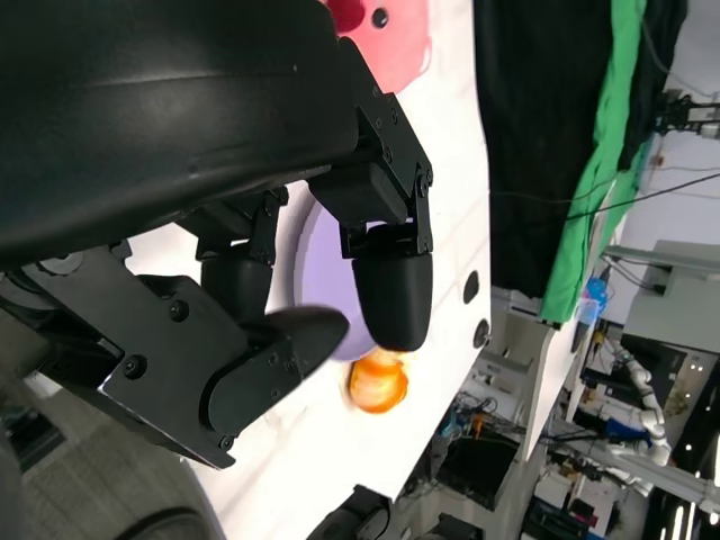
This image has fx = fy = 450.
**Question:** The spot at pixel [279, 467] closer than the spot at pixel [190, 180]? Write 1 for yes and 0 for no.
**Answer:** 0

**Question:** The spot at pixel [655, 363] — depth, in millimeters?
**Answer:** ~2409 mm.

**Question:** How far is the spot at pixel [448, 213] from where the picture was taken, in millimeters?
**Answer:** ~603 mm.

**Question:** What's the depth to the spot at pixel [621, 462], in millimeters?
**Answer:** ~2238 mm.

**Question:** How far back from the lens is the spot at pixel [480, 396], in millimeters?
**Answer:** ~2648 mm.

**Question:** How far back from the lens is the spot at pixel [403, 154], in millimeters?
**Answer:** ~132 mm.

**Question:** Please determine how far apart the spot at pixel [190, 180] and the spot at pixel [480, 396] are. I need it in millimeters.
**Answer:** ~2788 mm.

